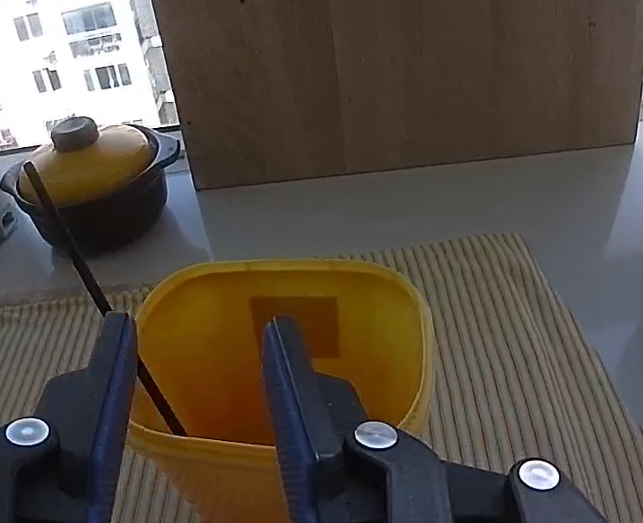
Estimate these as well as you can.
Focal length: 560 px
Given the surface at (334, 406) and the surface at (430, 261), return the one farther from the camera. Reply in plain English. The more distant is the surface at (430, 261).
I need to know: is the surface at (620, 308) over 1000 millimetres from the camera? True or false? False.
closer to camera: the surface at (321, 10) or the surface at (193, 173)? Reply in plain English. That would be the surface at (321, 10).
